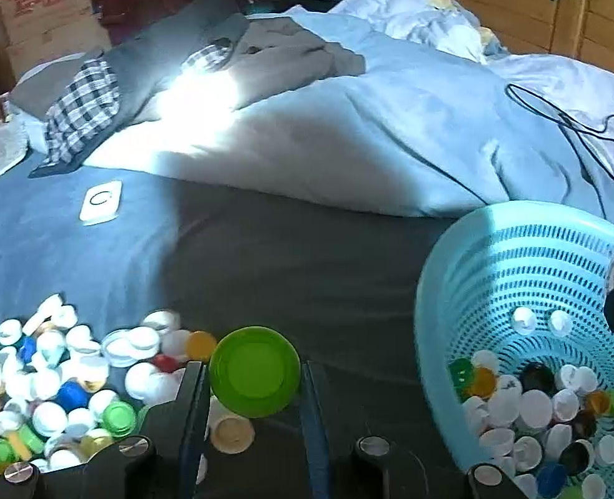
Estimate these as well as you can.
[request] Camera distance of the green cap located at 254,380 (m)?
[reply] Somewhere near 0.111 m.
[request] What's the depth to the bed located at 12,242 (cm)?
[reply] That's 47.0 cm.
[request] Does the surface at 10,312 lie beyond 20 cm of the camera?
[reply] Yes.
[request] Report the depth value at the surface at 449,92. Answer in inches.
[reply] 23.9 in, roughly.
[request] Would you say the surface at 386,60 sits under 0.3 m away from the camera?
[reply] No.
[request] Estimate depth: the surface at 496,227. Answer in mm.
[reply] That's 347 mm.
